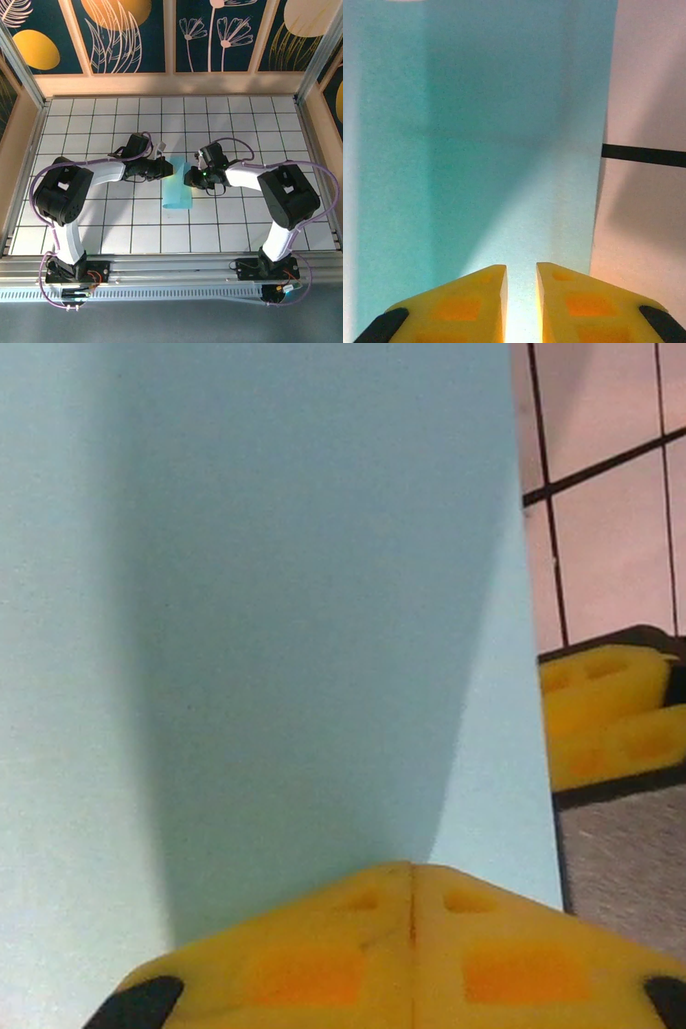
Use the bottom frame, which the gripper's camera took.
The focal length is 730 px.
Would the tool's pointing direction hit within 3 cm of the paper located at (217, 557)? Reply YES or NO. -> NO
